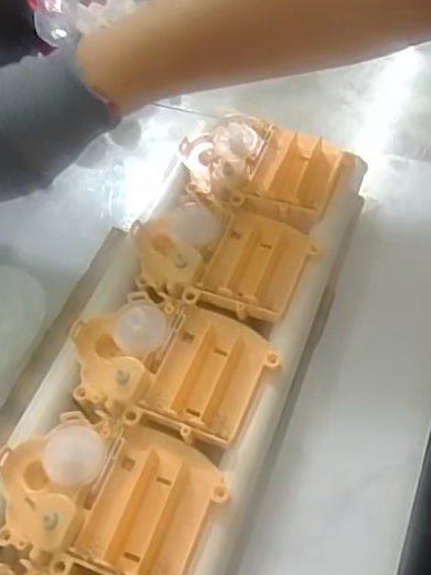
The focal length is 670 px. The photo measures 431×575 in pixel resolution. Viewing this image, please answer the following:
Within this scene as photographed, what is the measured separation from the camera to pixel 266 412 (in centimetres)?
33.4

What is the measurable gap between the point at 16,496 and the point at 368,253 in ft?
0.81

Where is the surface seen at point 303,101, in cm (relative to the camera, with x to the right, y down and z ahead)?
(6.7, -14.0, 49.9)

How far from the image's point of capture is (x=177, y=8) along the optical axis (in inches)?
12.52

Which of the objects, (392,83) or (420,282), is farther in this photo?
(392,83)

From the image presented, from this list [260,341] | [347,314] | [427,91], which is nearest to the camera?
[260,341]

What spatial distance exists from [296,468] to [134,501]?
8.4 centimetres

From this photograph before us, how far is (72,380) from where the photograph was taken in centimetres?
35.0

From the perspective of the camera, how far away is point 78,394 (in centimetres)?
34.5

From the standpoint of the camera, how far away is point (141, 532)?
1.012 feet

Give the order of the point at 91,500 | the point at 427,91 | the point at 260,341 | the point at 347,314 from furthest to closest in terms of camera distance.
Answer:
the point at 427,91 > the point at 347,314 > the point at 260,341 > the point at 91,500

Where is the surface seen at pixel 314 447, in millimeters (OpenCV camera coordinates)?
(51, 82, 349)

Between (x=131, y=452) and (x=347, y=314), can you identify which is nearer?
(x=131, y=452)

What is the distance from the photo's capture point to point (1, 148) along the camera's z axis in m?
0.35

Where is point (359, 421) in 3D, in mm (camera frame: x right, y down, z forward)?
(76, 70, 354)

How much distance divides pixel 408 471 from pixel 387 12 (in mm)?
226

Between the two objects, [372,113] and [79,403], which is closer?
[79,403]

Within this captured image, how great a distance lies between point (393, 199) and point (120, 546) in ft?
0.89

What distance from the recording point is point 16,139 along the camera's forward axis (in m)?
0.34

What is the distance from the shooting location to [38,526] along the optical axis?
29.9 centimetres

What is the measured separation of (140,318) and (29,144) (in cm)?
10.7

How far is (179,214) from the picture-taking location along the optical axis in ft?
1.30

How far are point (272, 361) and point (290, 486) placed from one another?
0.06 meters
